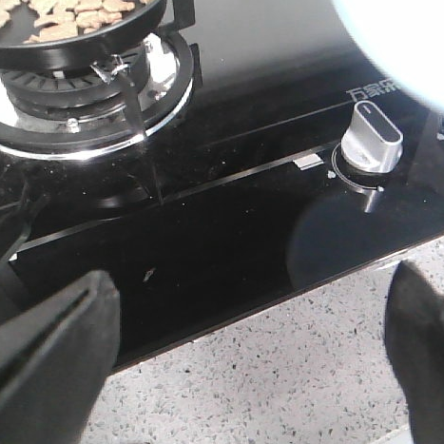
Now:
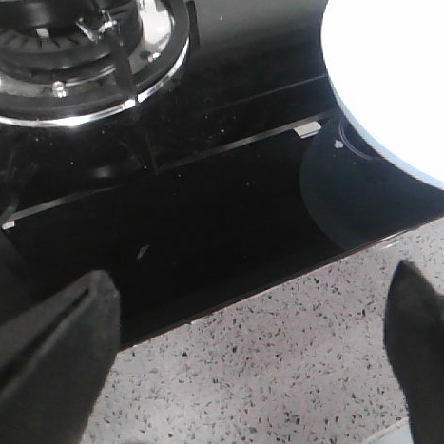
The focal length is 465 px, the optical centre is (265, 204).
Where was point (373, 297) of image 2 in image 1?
[364, 316]
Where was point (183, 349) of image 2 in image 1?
[187, 366]
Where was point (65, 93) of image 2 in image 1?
[78, 129]
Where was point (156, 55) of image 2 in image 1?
[163, 94]
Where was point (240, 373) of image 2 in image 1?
[239, 388]
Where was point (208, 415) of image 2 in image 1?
[210, 427]
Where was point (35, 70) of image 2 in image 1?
[51, 108]
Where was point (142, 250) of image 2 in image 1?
[148, 273]
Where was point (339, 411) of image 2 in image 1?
[333, 423]
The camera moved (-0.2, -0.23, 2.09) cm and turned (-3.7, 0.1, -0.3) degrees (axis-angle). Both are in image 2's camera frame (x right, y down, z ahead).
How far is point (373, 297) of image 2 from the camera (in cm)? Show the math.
In image 1: (364, 316)
Lens distortion: small
Without the rotation = (364, 316) rotated by (3.7, -0.1, 0.3) degrees = (361, 285)
Disparity in x = 361 - 373 = -12 px
Pixels from centre = 361 - 265 = 96 px
Depth = (focal length * move right - pixels from centre * move ahead) / disparity = (465 * (-0.2) - 96 * 2.09) / (-12) = (-93 - 200.64) / (-12) = -293.64 / (-12) = 24.5 cm
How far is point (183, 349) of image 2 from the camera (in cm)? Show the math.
In image 1: (187, 366)
Lens distortion: small
Without the rotation = (187, 366) rotated by (3.7, -0.1, 0.3) degrees = (187, 333)
Disparity in y = 333 - 349 = -16 px
Pixels from centre = 333 - 204 = 129 px
Depth = (focal length * move down - pixels from centre * move ahead) / disparity = (465 * (-0.23) - 129 * 2.09) / (-16) = (-106.95 - 269.61) / (-16) = -376.56 / (-16) = 23.5 cm
